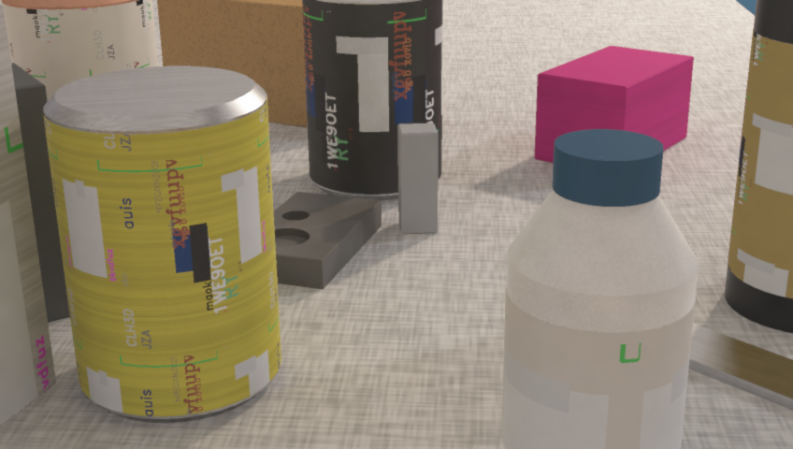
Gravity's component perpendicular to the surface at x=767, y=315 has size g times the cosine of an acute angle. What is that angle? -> About 90°.
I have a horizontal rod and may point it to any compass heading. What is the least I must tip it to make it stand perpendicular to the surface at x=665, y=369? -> About 0°.
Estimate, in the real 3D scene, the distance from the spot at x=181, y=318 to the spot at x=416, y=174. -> About 19 cm.
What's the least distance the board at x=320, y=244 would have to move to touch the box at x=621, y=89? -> About 14 cm.
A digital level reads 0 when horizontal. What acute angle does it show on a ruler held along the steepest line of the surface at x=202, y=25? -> About 90°.
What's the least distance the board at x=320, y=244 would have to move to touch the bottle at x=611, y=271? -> About 14 cm.
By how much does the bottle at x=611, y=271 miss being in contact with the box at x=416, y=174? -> About 19 cm.
